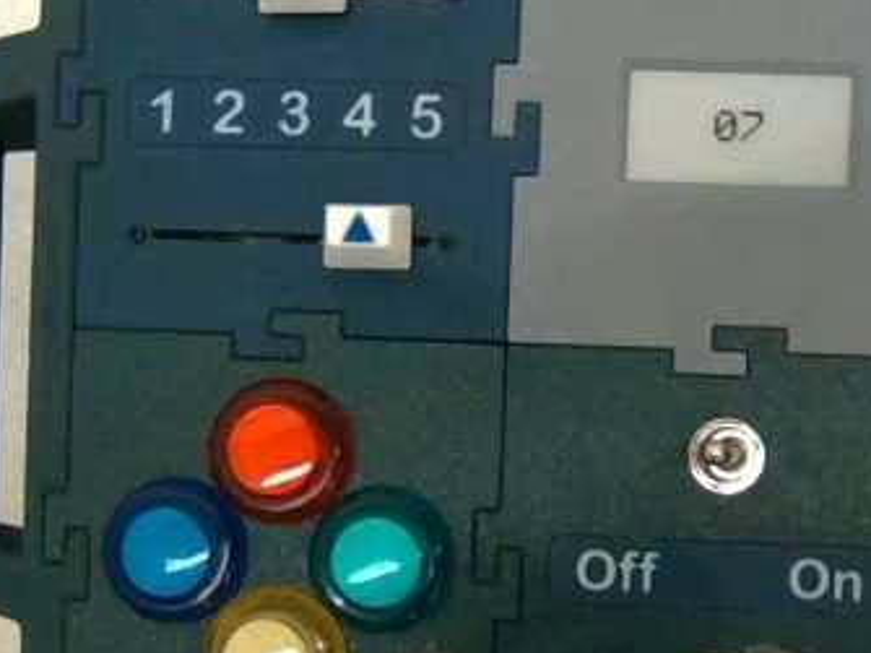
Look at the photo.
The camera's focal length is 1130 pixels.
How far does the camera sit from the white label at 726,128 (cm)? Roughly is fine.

24 centimetres

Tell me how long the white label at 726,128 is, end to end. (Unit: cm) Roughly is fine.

5 centimetres

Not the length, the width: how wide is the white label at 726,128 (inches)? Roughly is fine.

1 inch

